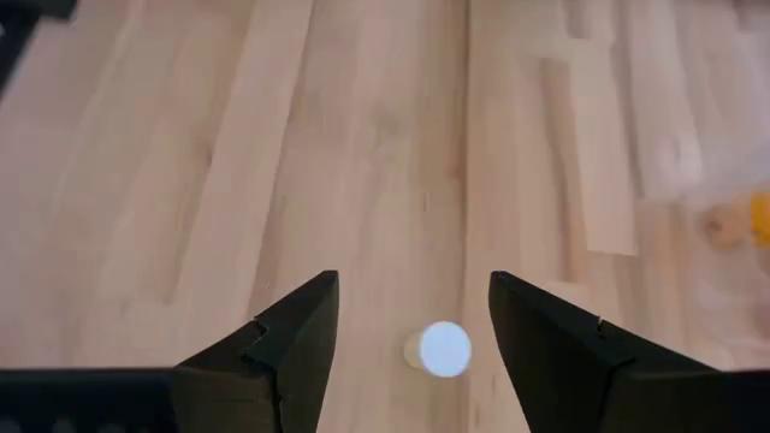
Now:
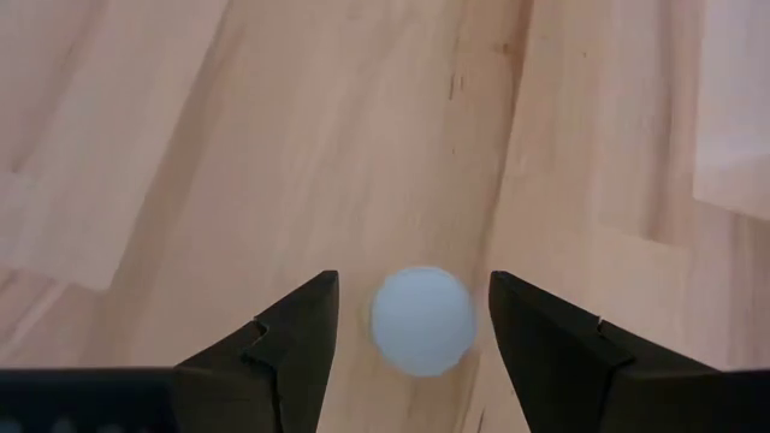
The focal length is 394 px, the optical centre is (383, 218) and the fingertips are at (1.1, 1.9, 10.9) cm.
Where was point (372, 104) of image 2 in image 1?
[376, 221]
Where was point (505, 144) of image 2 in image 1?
[464, 237]
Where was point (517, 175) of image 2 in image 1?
[474, 253]
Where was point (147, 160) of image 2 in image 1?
[244, 281]
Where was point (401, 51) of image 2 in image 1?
[388, 183]
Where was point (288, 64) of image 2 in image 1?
[320, 201]
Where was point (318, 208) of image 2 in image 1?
[353, 294]
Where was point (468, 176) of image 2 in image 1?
[443, 259]
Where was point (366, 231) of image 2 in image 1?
[385, 304]
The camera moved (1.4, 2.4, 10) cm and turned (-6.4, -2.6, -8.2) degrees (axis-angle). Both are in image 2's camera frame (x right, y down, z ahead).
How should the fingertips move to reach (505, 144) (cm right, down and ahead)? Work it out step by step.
In image 1: (464, 237)
Lens distortion: small
Corrected for the turn = (464, 237) rotated by (6.4, 2.6, 8.2) degrees = (482, 206)
Parallax in y = 206 − 144 = 62 px
Pixels from centre = 206 − 218 = -12 px
Depth = (focal length × move down − pixels from centre × move ahead) ÷ parallax = (394 × 2.4 − (-12) × 10) ÷ 62 = (945.6 − (-120)) ÷ 62 = 1065.6 ÷ 62 = 17.2 cm
Right of the camera = (x − centre x) × depth ÷ focal length = (505 − 383) × 17.2 ÷ 394 = 5.3 cm
Down from the camera = (y − centre y) × depth ÷ focal length = (144 − 218) × 17.2 ÷ 394 = -3.2 cm
Offset = (right, down, depth) − fingertips = (5.3, -3.2, 17.2) − (1.1, 1.9, 10.9) = (4.2, -5.1, 6.3) cm
Between the fingers? no
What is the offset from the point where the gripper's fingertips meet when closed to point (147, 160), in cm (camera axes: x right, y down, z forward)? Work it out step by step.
In image 1: (244, 281)
Lens distortion: small
Corrected for the turn = (244, 281) rotated by (6.4, 2.6, 8.2) degrees = (261, 217)
Parallax in x = 261 − 147 = 114 px
Pixels from centre = 261 − 383 = -122 px
Depth = (focal length × move right − pixels from centre × move ahead) ÷ parallax = (394 × 1.4 − (-122) × 10) ÷ 114 = (551.6 − (-1220)) ÷ 114 = 1771.6 ÷ 114 = 15.5 cm
Right of the camera = (x − centre x) × depth ÷ focal length = (147 − 383) × 15.5 ÷ 394 = -9.3 cm
Down from the camera = (y − centre y) × depth ÷ focal length = (160 − 218) × 15.5 ÷ 394 = -2.3 cm
Offset = (right, down, depth) − fingertips = (-9.3, -2.3, 15.5) − (1.1, 1.9, 10.9) = (-10.4, -4.2, 4.6) cm
Between the fingers? no
